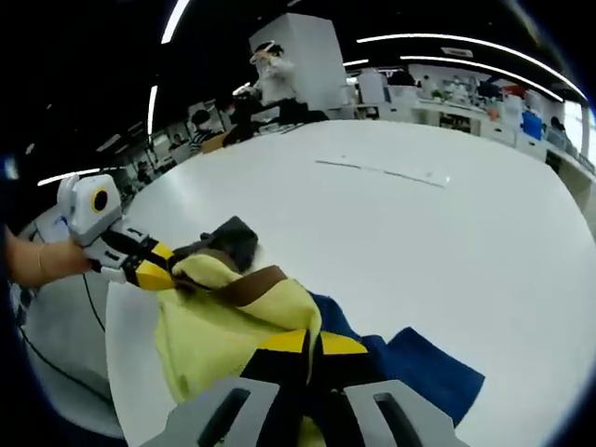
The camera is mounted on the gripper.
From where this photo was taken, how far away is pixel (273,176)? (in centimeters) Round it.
Approximately 43 cm
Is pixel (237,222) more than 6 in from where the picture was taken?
Yes
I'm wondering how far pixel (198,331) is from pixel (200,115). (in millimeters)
Approximately 1993 mm
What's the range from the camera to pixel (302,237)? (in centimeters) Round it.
Approximately 24 cm
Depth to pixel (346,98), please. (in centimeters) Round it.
Approximately 198 cm
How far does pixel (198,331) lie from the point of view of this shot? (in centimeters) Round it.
Approximately 13 cm
